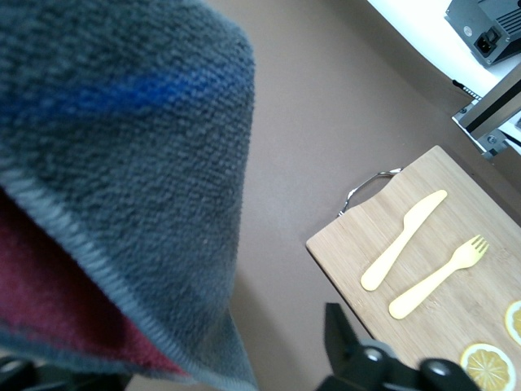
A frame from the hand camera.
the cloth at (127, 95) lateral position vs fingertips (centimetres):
left: 1.9
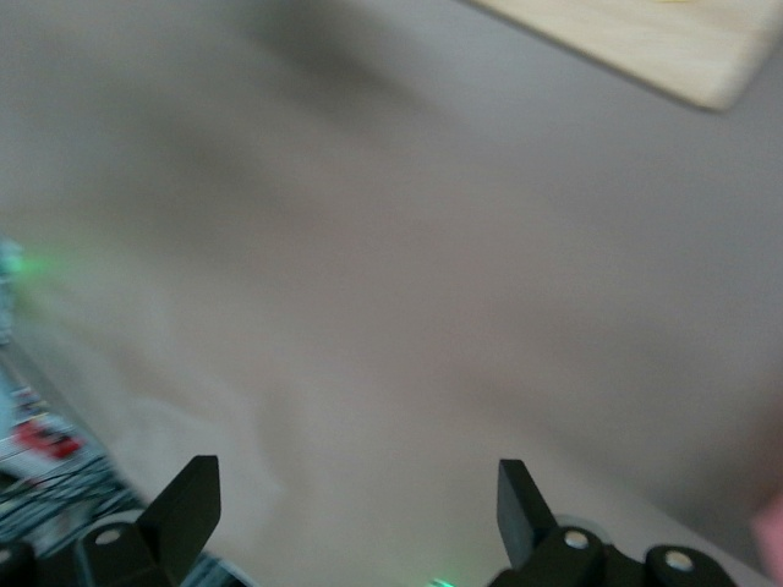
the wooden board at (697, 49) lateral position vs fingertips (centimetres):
right: 25.8
